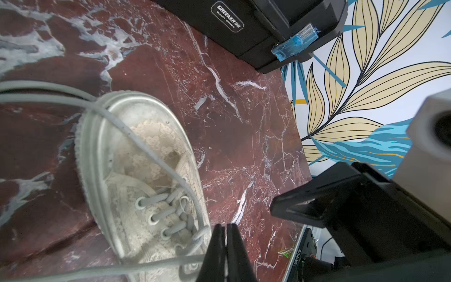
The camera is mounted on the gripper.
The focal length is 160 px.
**Question:** what in-plane offset gets the end effector aligned with the black toolbox at (246, 25) in the wrist cam view
**Answer:** 35 mm to the right / 127 mm up

**Question:** Straight-line distance, gripper fingertips to the shoe at (141, 207)?
**Answer:** 71 mm

**Question:** Still short of the black toolbox at (246, 25) after the jaws advance 160 mm straight ahead?
**Answer:** yes

